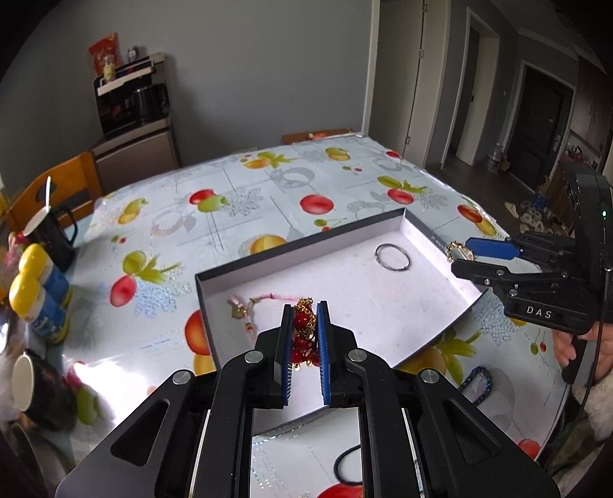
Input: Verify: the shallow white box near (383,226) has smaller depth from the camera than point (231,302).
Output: No
